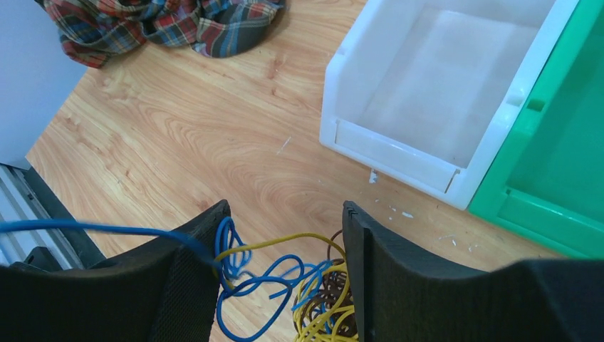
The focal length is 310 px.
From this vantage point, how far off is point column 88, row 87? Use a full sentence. The distance from the camera to point column 88, row 87 is 18.2 inches.
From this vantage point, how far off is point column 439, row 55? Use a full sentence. The distance from the camera to point column 439, row 55 is 10.7 inches.
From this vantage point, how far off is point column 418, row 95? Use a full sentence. The distance from the camera to point column 418, row 95 is 10.6 inches.
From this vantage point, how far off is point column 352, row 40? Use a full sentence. The distance from the camera to point column 352, row 40 is 8.6 inches.
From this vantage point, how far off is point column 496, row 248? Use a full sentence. The distance from the camera to point column 496, row 248 is 8.5 inches.
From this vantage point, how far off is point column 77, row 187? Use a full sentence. The distance from the camera to point column 77, row 187 is 15.8 inches.
